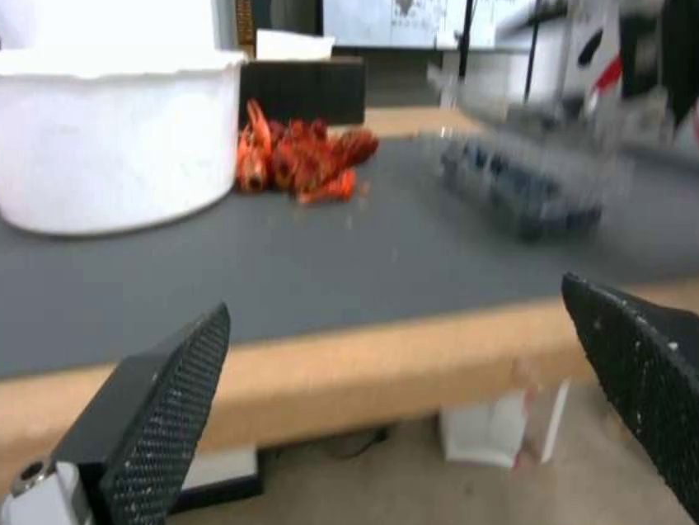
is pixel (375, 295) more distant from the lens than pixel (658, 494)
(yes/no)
No.
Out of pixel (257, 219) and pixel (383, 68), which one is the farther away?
Pixel (383, 68).
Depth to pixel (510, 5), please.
Approx. 246.0 cm.
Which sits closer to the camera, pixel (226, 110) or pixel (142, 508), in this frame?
Pixel (142, 508).
